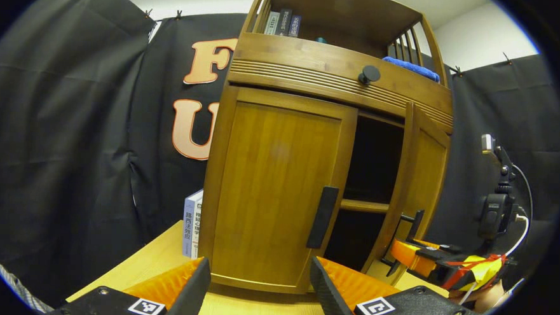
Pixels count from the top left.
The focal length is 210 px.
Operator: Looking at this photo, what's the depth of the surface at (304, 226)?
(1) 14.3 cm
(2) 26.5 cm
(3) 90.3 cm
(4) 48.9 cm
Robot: (2) 26.5 cm
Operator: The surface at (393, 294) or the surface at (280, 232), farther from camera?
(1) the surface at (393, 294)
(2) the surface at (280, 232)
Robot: (2) the surface at (280, 232)
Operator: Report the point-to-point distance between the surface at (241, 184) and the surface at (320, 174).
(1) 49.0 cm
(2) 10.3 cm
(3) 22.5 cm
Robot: (2) 10.3 cm
